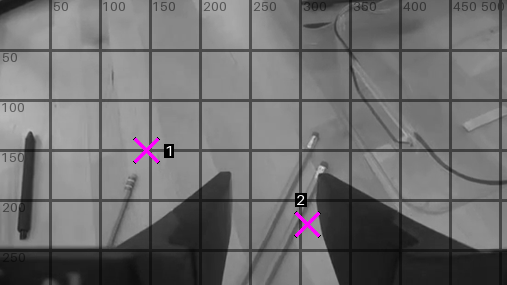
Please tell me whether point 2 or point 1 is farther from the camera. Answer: point 1
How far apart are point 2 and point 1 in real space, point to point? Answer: around 197 mm
